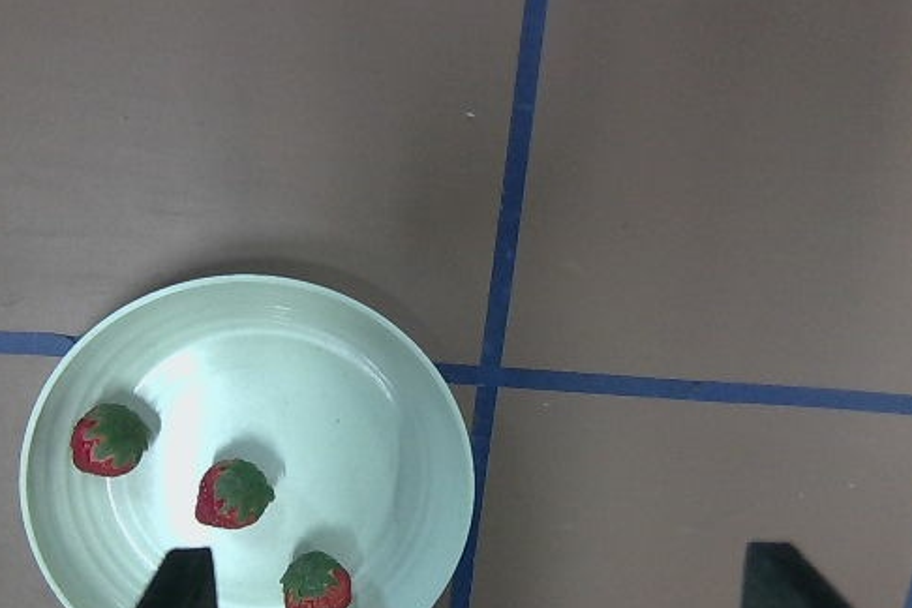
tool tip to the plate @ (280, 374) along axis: 22.9 cm
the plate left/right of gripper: left
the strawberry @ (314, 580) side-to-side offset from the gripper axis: left by 6.2 cm
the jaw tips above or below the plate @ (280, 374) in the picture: below
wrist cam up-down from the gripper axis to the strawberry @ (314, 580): down by 11.1 cm
